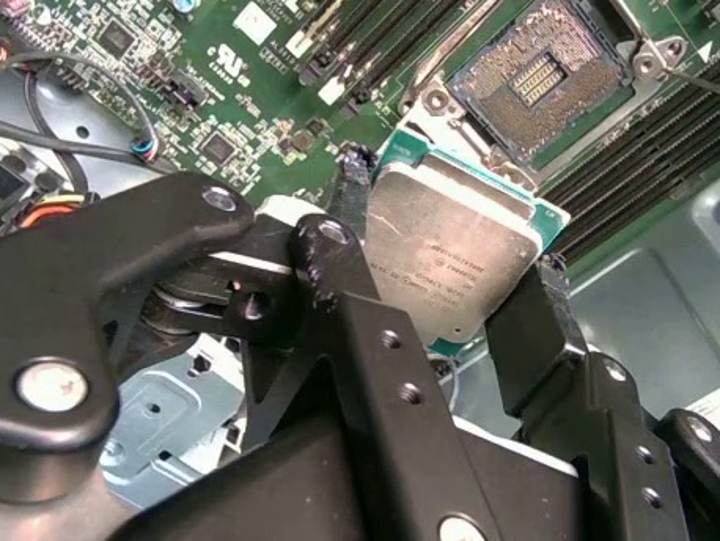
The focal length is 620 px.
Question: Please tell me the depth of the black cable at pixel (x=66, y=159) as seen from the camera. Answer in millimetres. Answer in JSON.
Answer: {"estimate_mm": 263}

